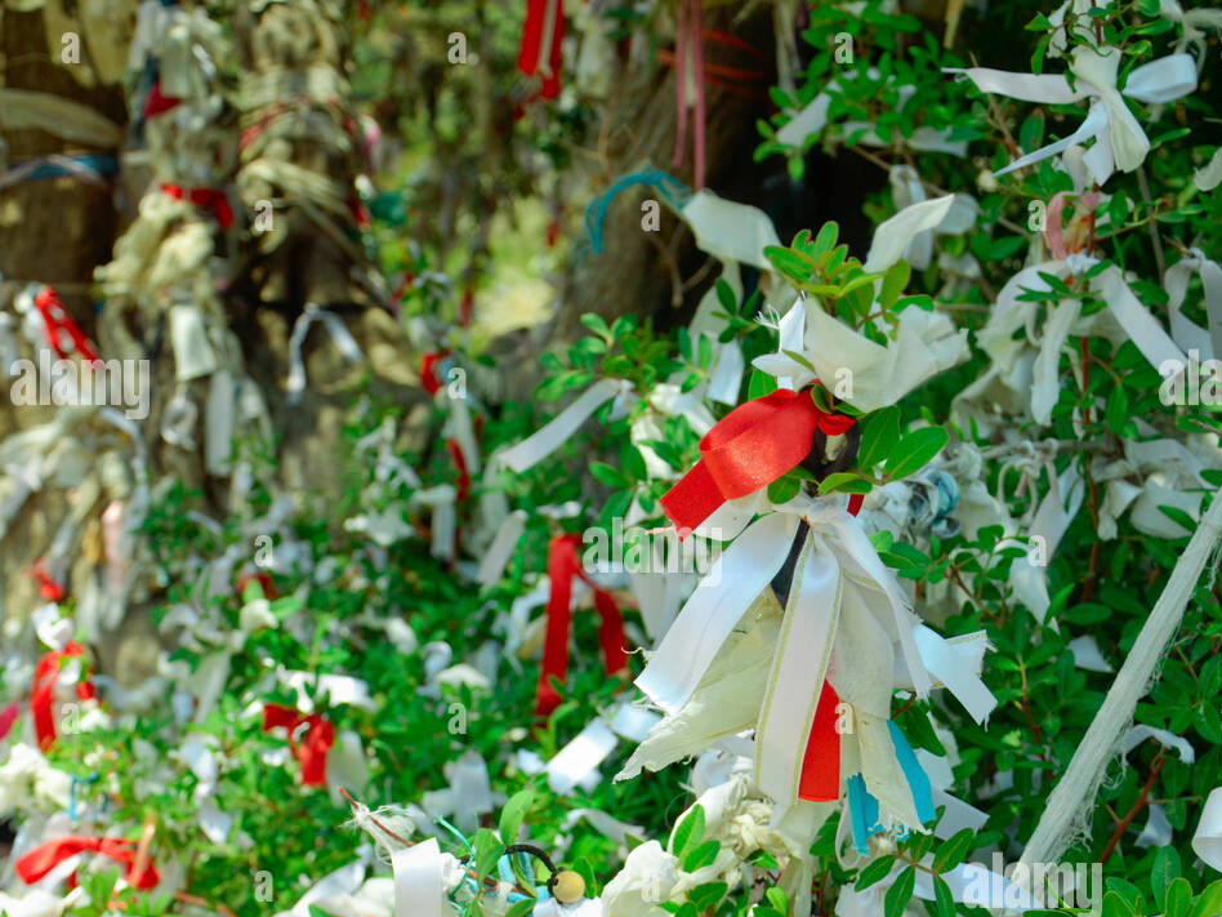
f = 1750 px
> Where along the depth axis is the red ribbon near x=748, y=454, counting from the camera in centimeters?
I'd estimate 81.3 centimetres.
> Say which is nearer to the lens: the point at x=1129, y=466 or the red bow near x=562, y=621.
Pretty sure it's the point at x=1129, y=466.
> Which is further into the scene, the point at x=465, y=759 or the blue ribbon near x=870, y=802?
The point at x=465, y=759 is deeper.
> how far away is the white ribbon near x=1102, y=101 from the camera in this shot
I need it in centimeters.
That's 97.8 centimetres.
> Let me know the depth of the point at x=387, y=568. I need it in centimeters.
About 165.8 centimetres.
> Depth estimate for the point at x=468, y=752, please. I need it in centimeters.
It's about 125.7 centimetres away.
